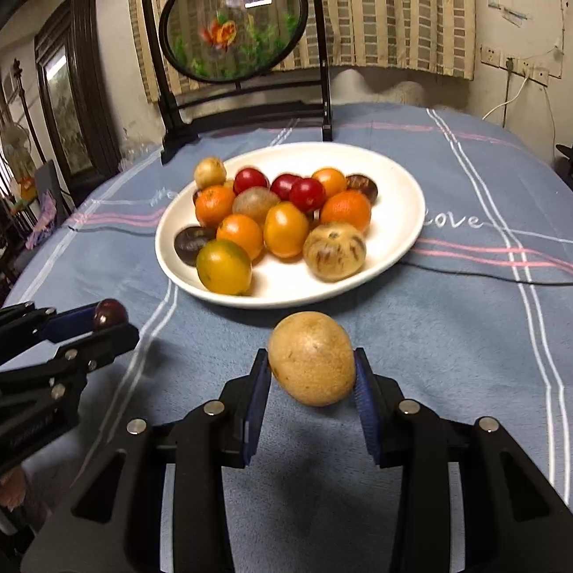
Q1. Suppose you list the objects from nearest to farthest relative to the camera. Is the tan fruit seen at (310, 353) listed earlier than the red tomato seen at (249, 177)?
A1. yes

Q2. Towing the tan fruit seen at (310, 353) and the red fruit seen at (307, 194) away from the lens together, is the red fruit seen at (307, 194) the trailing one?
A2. no

